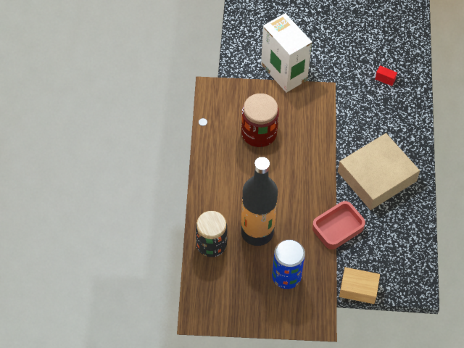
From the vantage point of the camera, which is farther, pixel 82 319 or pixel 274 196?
pixel 82 319

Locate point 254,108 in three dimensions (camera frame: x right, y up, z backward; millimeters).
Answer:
(53, 153, -2581)

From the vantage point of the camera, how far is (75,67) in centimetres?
390.1

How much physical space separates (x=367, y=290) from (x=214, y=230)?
1.177 ft

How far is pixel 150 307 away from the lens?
11.285 ft

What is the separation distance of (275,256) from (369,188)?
1.036ft

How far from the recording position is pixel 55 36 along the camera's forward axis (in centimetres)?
397.0

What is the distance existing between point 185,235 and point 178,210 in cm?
107.9

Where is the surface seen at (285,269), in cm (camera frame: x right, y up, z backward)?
(11.5, -20.5, -238.3)

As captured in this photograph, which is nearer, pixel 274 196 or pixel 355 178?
pixel 274 196

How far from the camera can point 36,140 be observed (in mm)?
3745

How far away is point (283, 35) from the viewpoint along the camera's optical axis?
2637mm

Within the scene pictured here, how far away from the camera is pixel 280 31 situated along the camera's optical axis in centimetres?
264.2

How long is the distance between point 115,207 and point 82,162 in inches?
8.22

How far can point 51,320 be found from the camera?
3.41m

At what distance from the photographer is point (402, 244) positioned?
2.54 meters

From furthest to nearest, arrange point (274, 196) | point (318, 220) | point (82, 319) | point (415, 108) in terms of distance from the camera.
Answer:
point (82, 319)
point (415, 108)
point (318, 220)
point (274, 196)
